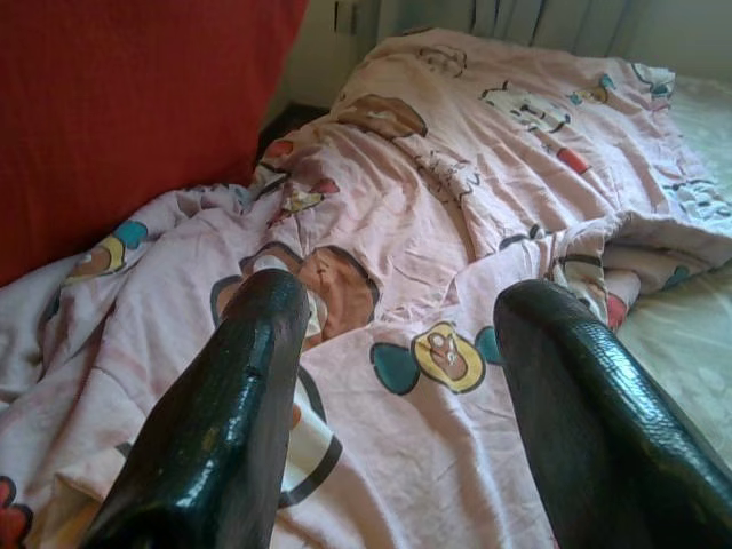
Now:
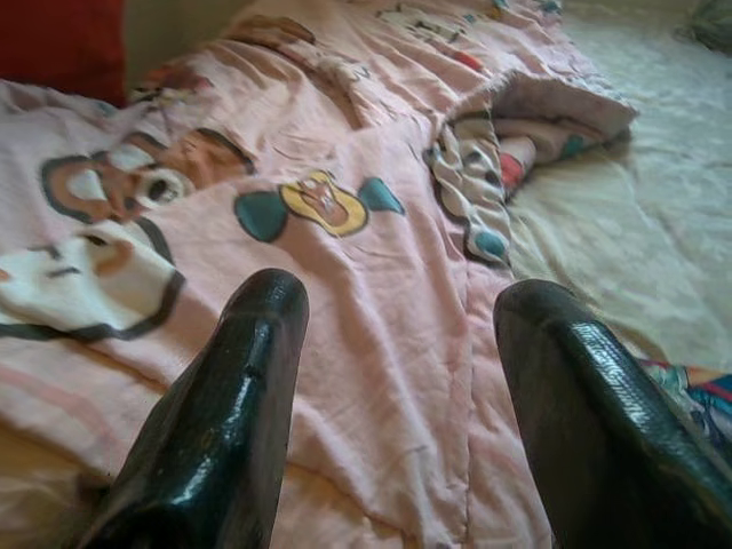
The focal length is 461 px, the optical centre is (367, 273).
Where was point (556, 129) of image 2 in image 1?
[662, 260]
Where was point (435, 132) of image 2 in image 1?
[544, 264]
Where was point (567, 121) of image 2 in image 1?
[675, 252]
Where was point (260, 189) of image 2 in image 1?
[394, 341]
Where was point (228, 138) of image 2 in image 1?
[355, 259]
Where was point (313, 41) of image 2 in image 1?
[426, 133]
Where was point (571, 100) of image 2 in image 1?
[682, 236]
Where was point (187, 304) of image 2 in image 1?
[342, 470]
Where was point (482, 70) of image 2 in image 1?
[587, 173]
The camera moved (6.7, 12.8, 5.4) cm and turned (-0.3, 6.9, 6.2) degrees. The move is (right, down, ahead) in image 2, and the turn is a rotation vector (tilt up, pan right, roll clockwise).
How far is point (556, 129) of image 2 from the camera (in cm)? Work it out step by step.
Same point in image 1: (662, 260)
Lens distortion: small
Corrected for the turn = (662, 260) rotated by (0.3, -6.9, -6.2) degrees = (586, 232)
Parallax in y = 232 - 129 = 103 px
Pixels from centre = 232 - 273 = -41 px
Depth = (focal length * move down - pixels from centre * move ahead) / parallax = (461 * 12.8 - (-41) * 5.4) / 103 = (5900.8 - (-221.4)) / 103 = 6122.2 / 103 = 59.4 cm
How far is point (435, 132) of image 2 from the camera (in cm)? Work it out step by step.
Same point in image 1: (544, 264)
Lens distortion: small
Corrected for the turn = (544, 264) rotated by (0.3, -6.9, -6.2) degrees = (481, 247)
Parallax in y = 247 - 132 = 115 px
Pixels from centre = 247 - 273 = -26 px
Depth = (focal length * move down - pixels from centre * move ahead) / parallax = (461 * 12.8 - (-26) * 5.4) / 115 = (5900.8 - (-140.4)) / 115 = 6041.2 / 115 = 52.5 cm
